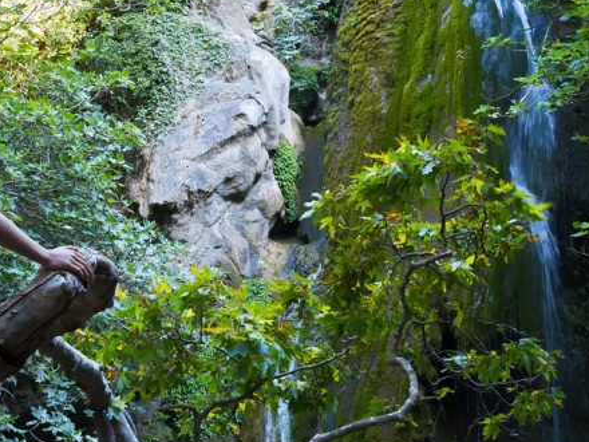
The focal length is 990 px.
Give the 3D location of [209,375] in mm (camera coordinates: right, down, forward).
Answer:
(-494, 894, 5765)

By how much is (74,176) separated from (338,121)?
272 inches

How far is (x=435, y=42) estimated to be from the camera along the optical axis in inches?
603

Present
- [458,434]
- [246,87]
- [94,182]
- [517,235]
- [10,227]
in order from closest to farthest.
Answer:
[10,227], [517,235], [94,182], [458,434], [246,87]

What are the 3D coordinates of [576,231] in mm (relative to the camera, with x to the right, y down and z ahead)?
(4265, 147, 15246)

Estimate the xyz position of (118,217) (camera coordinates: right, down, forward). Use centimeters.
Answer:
(-184, -4, 1029)

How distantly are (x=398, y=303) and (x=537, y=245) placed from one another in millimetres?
8300

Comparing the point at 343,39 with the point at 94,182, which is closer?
the point at 94,182

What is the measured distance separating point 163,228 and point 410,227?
9.80m

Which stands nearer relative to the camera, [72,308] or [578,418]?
[72,308]

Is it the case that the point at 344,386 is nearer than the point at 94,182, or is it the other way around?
the point at 94,182

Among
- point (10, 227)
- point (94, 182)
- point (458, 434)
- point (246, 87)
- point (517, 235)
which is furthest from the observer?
point (246, 87)

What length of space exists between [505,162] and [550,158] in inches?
46.6

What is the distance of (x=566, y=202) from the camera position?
15.3m

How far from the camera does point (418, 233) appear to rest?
5.82m

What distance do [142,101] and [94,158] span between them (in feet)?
19.6

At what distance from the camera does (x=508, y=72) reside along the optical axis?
15162 mm

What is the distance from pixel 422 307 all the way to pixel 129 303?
178 centimetres

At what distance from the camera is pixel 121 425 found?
179 inches

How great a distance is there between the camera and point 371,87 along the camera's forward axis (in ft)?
51.9

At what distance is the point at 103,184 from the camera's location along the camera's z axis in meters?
10.2

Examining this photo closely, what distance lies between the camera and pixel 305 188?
56.3 ft

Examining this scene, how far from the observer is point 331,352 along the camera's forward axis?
6.27 meters
